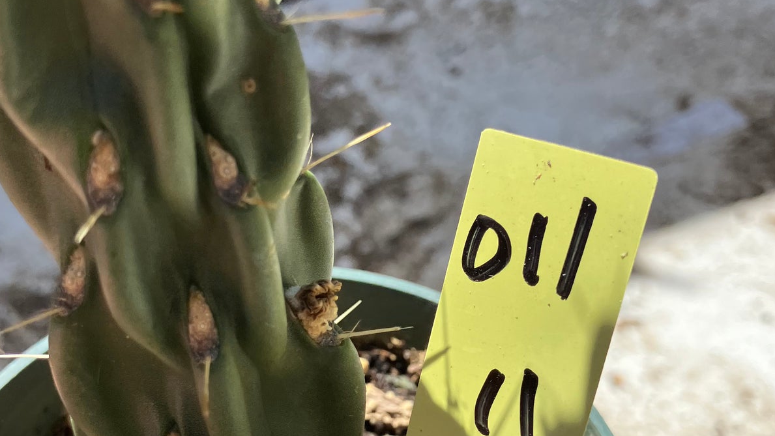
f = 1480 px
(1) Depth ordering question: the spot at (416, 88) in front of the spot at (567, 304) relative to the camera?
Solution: No
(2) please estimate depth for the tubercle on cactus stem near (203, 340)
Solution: 20.2cm from the camera.
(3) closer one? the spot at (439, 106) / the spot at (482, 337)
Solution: the spot at (482, 337)
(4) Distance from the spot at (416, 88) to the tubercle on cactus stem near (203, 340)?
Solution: It comes to 25.7cm.
